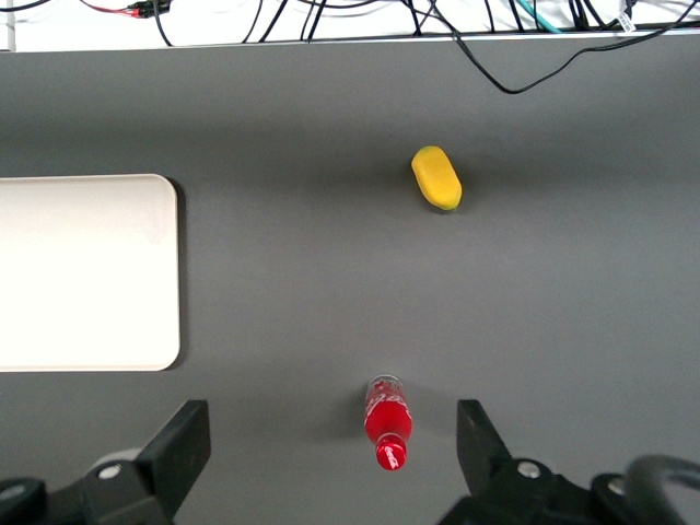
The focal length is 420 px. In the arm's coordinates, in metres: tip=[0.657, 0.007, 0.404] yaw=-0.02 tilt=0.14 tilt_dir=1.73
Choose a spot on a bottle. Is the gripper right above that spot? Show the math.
Bottle: pixel (387, 416)
Going straight down, the gripper lands at: (358, 306)
Gap right in the picture: about 0.032 m
Gap up in the picture: about -0.099 m
Picture right, in the arm's axes = (cos(yaw), sin(yaw)) = (cos(-0.02), sin(-0.02)) = (1.000, -0.020)
Picture up, in the arm's axes = (-sin(yaw), cos(yaw)) = (0.020, 1.000)
Move = gap right * picture right + gap up * picture up = 0.032 * (1.000, -0.020) + (-0.099) * (0.020, 1.000) = (0.030, -0.100) m
Goal = tip + move = (0.657, 0.007) + (0.030, -0.100) = (0.687, -0.093) m
Length of the move = sqrt(0.030^2 + (-0.100)^2) = 0.104 m
Lined up (within 0.02 m)? 0.104 >= 0.02, so no
